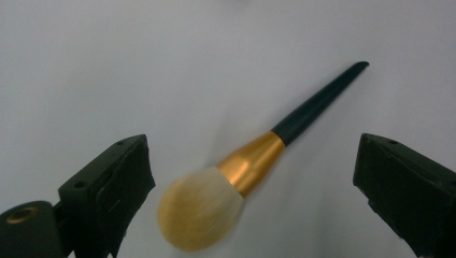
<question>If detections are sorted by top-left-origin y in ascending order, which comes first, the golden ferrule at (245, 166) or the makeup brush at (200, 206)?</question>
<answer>The golden ferrule.</answer>
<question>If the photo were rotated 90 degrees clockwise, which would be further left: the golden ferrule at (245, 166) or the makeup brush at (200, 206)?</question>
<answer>The makeup brush.</answer>
